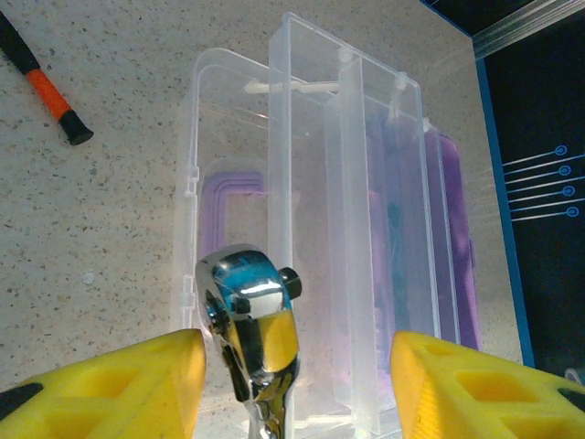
1. Along the approach direction, how far must the gripper still advance to reach the orange-and-black screwdriver handle near 13,45? Report lengths in mm.
169 mm
2. Is the target, the orange-and-black screwdriver handle near 13,45, left or right of where the fingers are?
left
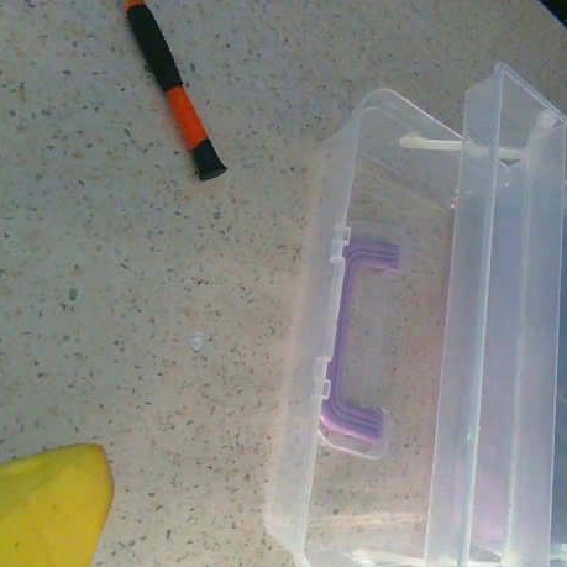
3. Along the approach direction, how far must the gripper still advance to reach the orange-and-black screwdriver handle near 143,25? Report lengths in mm.
208 mm
4. Is the target, the orange-and-black screwdriver handle near 143,25, left or right of where the fingers are?
left
